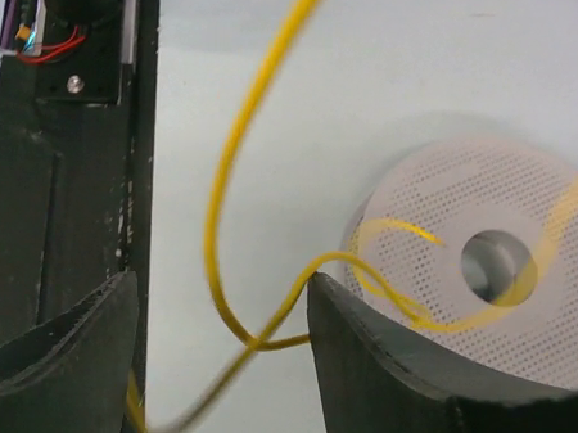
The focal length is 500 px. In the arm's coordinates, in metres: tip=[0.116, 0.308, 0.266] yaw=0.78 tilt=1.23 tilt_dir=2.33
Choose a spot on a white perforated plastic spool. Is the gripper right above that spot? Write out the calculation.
White perforated plastic spool: at (460, 189)
Going straight down, the gripper lands at: (206, 357)
Gap right in the image ≈ 0.179 m
Gap up in the image ≈ 0.110 m
Image right, in the arm's axes = (cos(yaw), sin(yaw)) = (cos(0.78), sin(0.78)) = (0.711, 0.703)
Image up, in the arm's axes = (-sin(yaw), cos(yaw)) = (-0.703, 0.711)
Move = gap right × image right + gap up × image up = 0.179 × (0.711, 0.703) + 0.110 × (-0.703, 0.711) = (0.050, 0.204) m
Goal = tip + move = (0.116, 0.308) + (0.050, 0.204) = (0.166, 0.512) m
Distance to move = √(0.050² + 0.204²) = 0.210 m
Lined up (within 0.02 m)? 0.210 ≥ 0.02, so no
